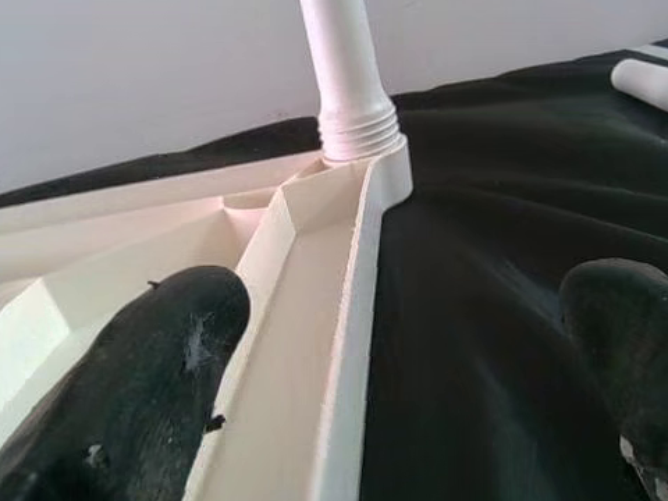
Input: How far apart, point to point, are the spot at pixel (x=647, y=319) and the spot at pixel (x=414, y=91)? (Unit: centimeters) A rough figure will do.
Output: 49
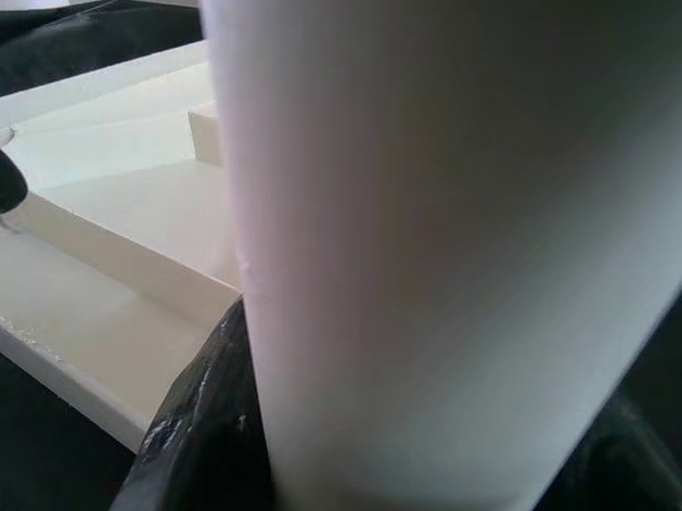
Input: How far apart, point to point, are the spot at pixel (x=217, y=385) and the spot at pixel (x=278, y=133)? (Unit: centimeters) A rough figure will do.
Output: 4
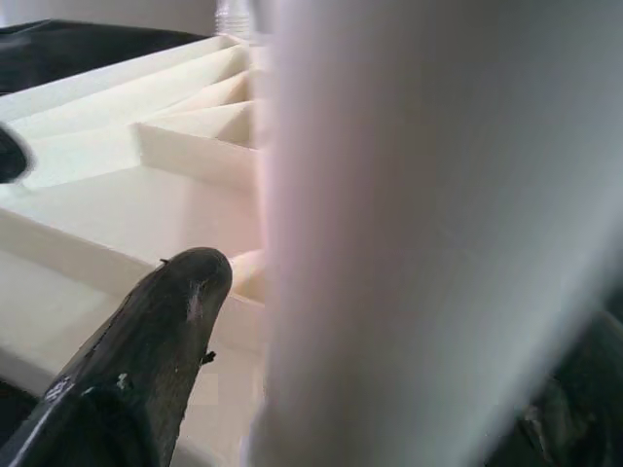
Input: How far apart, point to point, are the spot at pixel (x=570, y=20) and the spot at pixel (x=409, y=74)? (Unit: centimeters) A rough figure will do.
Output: 4
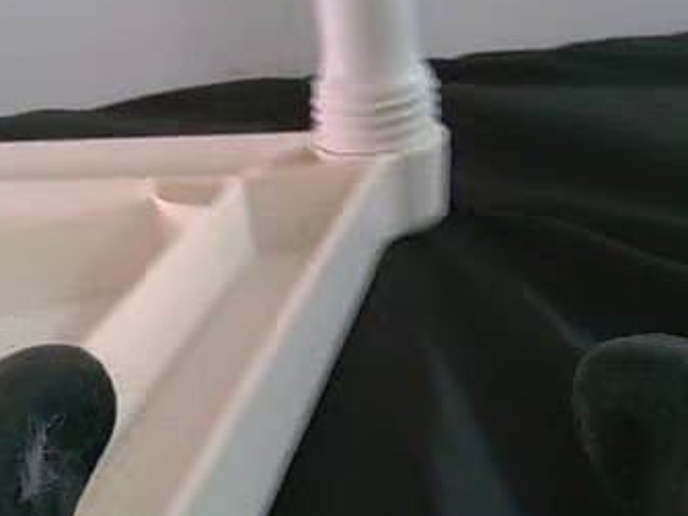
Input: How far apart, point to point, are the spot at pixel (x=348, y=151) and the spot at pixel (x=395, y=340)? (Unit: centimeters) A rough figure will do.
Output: 11
